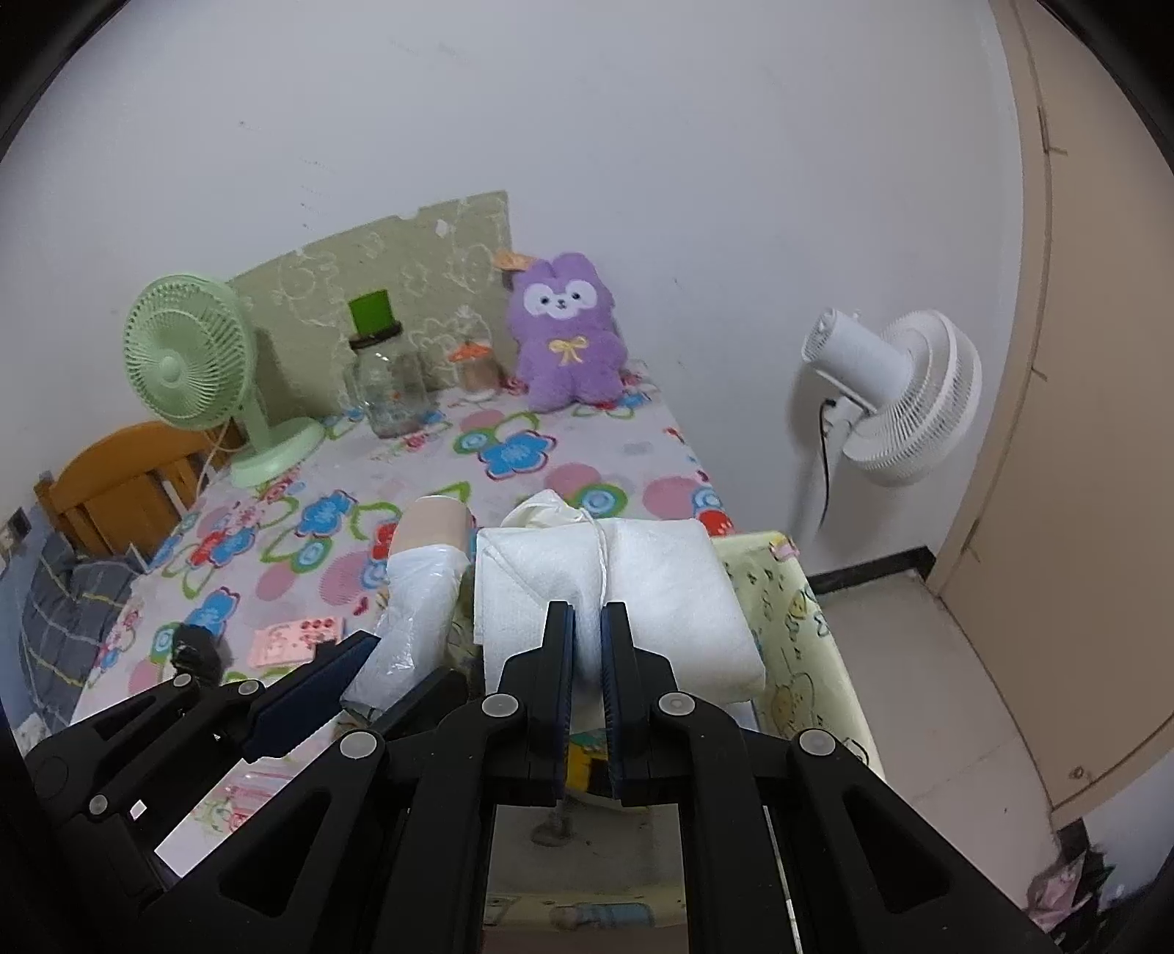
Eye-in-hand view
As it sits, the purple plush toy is 155 millimetres tall.
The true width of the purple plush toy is 122 millimetres.
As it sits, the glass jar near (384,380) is 125 millimetres tall.
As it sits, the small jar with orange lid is 79 millimetres tall.
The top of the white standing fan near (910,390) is 94 millimetres above the tabletop.
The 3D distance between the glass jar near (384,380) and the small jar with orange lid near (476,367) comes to 123 millimetres.
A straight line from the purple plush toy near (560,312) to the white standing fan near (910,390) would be 484 millimetres long.
